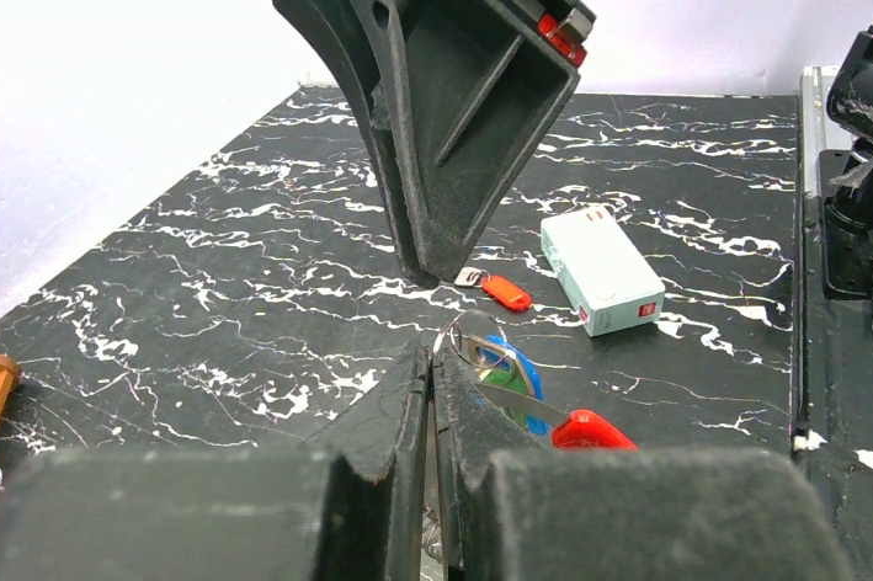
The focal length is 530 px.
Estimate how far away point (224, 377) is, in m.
0.43
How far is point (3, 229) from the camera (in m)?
0.55
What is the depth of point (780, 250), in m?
0.43
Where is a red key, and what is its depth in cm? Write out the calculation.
Location: (500, 288)
Endpoints: (485, 278), (528, 307)
Apparent size = √((528 - 485)² + (307 - 278)²) = 52 px
Real size ≈ 4.5 cm
Distance from the camera = focal length × real size / apparent size = 530 × 4.5 / 52 = 45.9 cm
